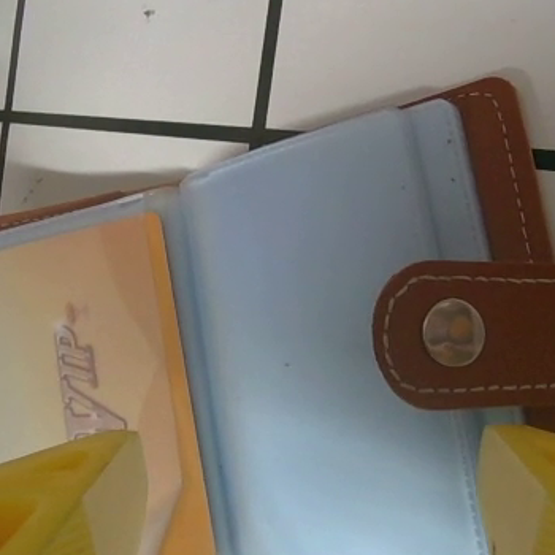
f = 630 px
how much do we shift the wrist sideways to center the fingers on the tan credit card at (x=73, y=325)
Left: 5.7 cm.
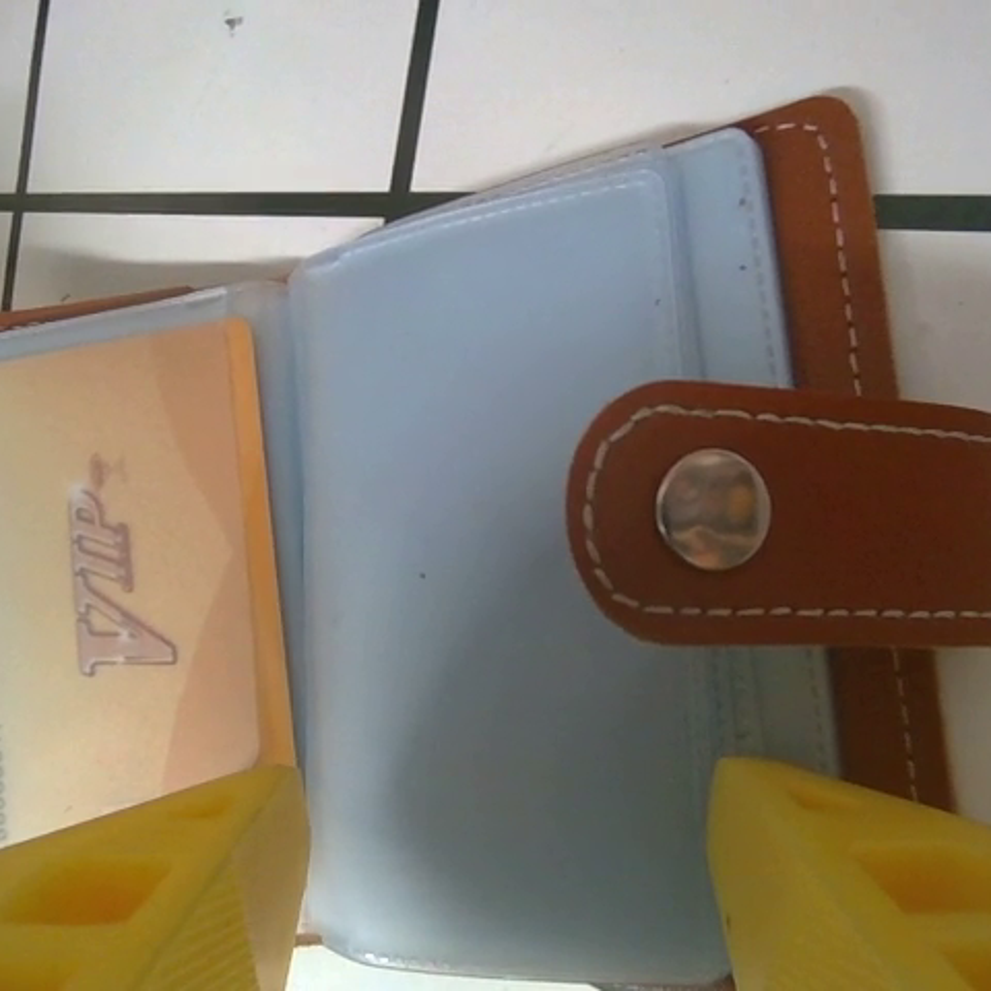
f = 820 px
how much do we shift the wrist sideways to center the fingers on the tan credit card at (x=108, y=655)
Left: 5.9 cm.
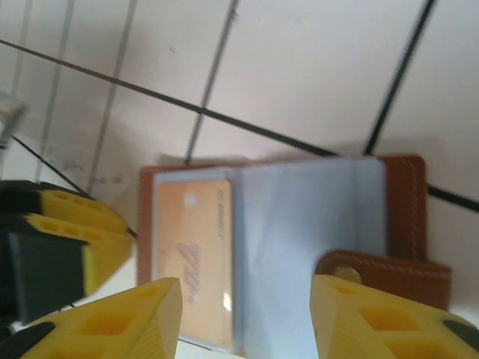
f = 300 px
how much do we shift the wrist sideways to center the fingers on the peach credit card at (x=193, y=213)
Left: 2.8 cm.
